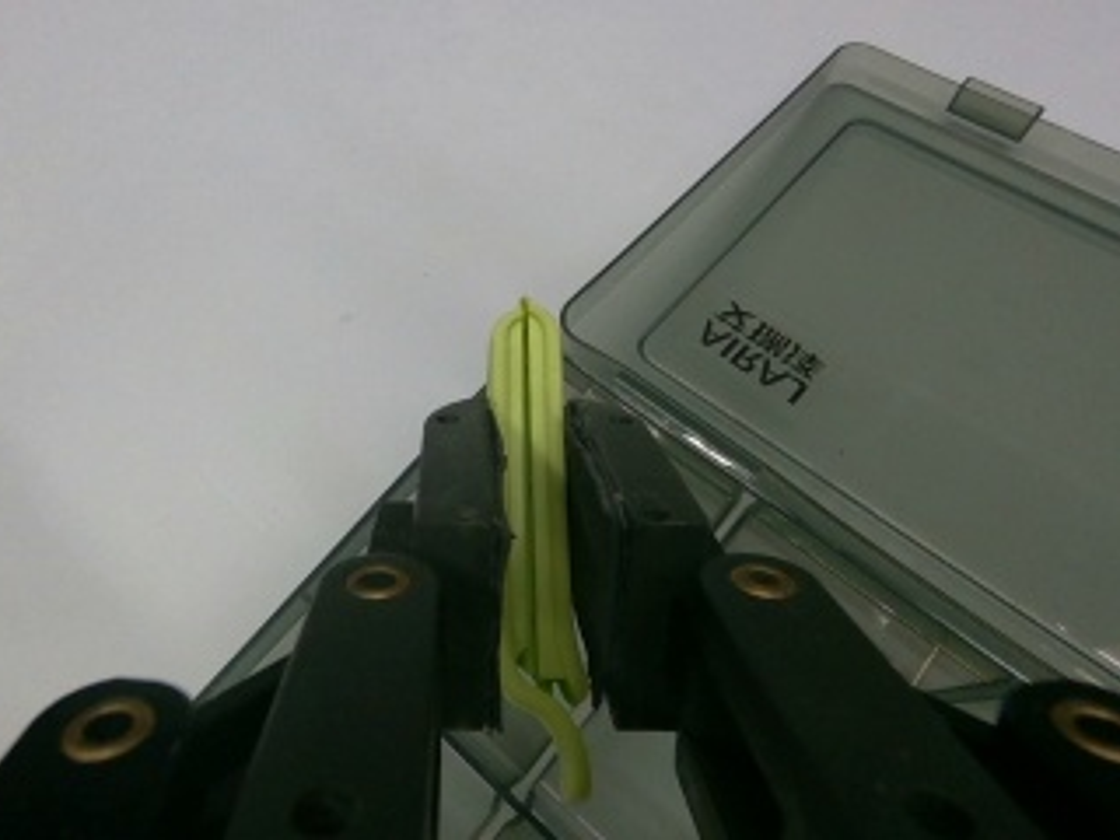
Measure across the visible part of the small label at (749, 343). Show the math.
True span: about 2.6 cm
Endpoints: (712, 318), (811, 384)
Apparent span = sqrt((811 - 712)^2 + (384 - 318)^2) = 119 px
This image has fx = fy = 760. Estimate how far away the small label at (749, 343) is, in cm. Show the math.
Distance from the camera = focal length * true span / apparent span = 760 * 2.6 / 119 = 16.6 cm
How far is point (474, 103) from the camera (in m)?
0.22
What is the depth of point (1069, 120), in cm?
20.1
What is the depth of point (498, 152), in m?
0.22
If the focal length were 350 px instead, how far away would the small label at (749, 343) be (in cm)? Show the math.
Distance from the camera = focal length * true span / apparent span = 350 * 2.6 / 119 = 7.6 cm
